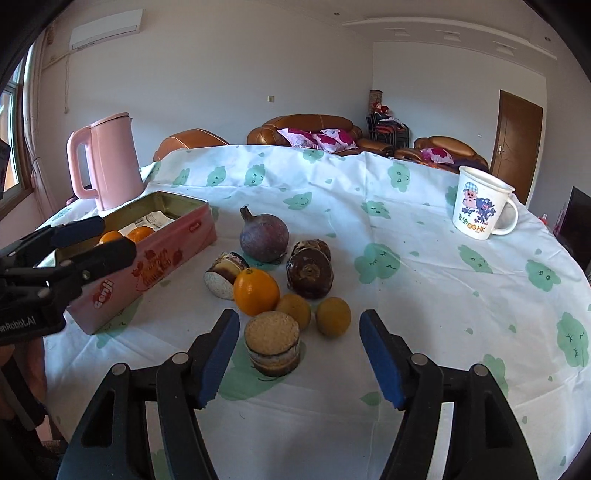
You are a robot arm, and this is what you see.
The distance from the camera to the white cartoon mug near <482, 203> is 24 cm.
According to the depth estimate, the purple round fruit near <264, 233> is 20 cm from the camera.
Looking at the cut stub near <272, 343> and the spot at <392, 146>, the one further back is the spot at <392, 146>.
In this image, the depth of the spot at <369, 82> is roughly 346 cm.
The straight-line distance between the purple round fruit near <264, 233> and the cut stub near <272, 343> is 11 cm.
